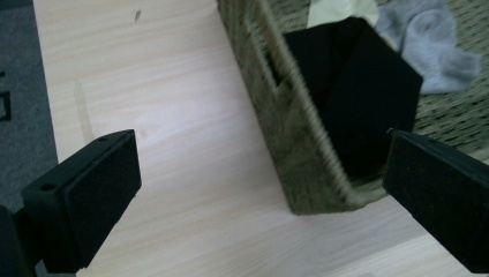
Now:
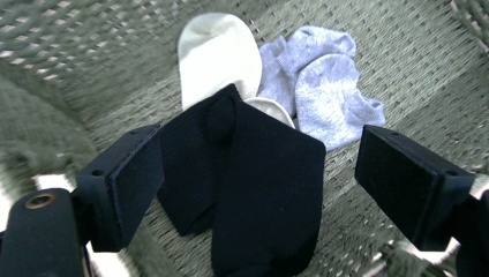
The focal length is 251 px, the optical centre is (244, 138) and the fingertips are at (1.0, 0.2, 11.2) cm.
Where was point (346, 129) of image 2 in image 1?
[439, 78]
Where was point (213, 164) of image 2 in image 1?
[332, 61]
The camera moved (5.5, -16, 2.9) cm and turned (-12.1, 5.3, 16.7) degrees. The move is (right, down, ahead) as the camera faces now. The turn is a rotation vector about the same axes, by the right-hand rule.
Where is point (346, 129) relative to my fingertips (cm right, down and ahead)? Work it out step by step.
Same point in image 1: (439, 78)
Lens distortion: small
Corrected for the turn = (439, 78) rotated by (12.1, -5.3, -16.7) degrees = (388, -29)
Parallax in y = -29 − 129 = -158 px
Pixels from centre = -29 − 138 = -167 px
Depth = (focal length × move down − pixels from centre × move ahead) / parallax = (251 × (-16) − (-167) × 2.9) / (-158) = (-4016 − (-484.3)) / (-158) = -3531.7 / (-158) = 22.4 cm
Right of the camera = (x − centre x) × depth / focal length = (346 − 244) × 22.4 / 251 = 9.1 cm
Down from the camera = (y − centre y) × depth / focal length = (129 − 138) × 22.4 / 251 = -0.8 cm
From the fingertips = (right, down, depth) − fingertips = (9.1, -0.8, 22.4) − (1.0, 0.2, 11.2) = (8.1, -1.0, 11.2) cm
Between the fingers? no
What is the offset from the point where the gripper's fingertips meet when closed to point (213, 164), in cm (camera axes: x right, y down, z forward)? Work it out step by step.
Same point in image 1: (332, 61)
Lens distortion: small
Corrected for the turn = (332, 61) rotated by (12.1, -5.3, -16.7) degrees = (279, -20)
Parallax in y = -20 − 164 = -184 px
Pixels from centre = -20 − 138 = -158 px
Depth = (focal length × move down − pixels from centre × move ahead) / parallax = (251 × (-16) − (-158) × 2.9) / (-184) = (-4016 − (-458.2)) / (-184) = -3557.8 / (-184) = 19.3 cm
Right of the camera = (x − centre x) × depth / focal length = (213 − 244) × 19.3 / 251 = -2.4 cm
Down from the camera = (y − centre y) × depth / focal length = (164 − 138) × 19.3 / 251 = 2.0 cm
From the fingertips = (right, down, depth) − fingertips = (-2.4, 2.0, 19.3) − (1.0, 0.2, 11.2) = (-3.4, 1.8, 8.1) cm
Between the fingers? no
